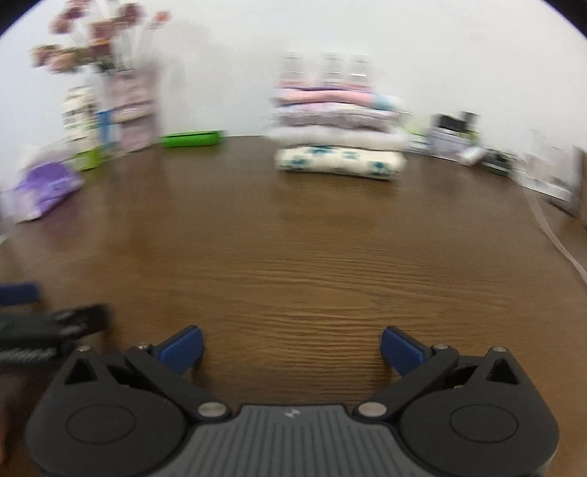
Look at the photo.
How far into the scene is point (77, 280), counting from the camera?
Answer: Maybe 20.2 centimeters.
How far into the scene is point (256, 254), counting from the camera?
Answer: Maybe 23.5 centimeters.
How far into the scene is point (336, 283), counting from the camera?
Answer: Maybe 20.8 centimeters.
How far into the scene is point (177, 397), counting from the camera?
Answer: Maybe 5.8 centimeters.
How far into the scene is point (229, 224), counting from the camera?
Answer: Maybe 27.7 centimeters.
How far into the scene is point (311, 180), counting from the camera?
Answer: Maybe 37.7 centimeters.
